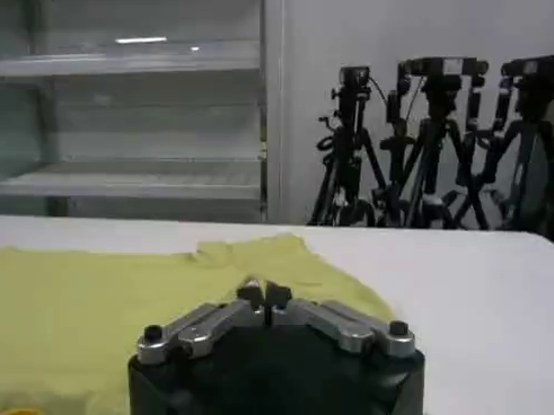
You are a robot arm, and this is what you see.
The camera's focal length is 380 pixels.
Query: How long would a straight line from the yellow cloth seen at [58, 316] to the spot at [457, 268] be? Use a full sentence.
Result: The segment joining the yellow cloth seen at [58, 316] and the spot at [457, 268] has a length of 46.9 centimeters.
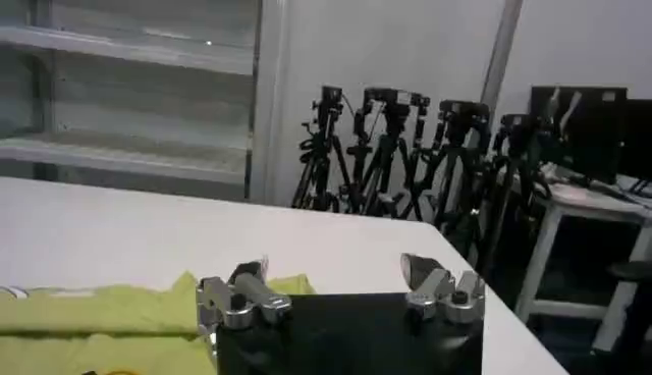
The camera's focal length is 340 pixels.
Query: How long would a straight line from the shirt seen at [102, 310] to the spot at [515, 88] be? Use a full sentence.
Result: The segment joining the shirt seen at [102, 310] and the spot at [515, 88] has a length of 197.4 centimeters.
